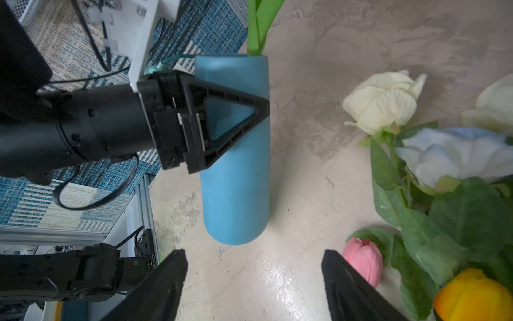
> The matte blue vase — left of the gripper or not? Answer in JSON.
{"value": true}
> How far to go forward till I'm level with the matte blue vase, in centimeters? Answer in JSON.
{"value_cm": 10.8}
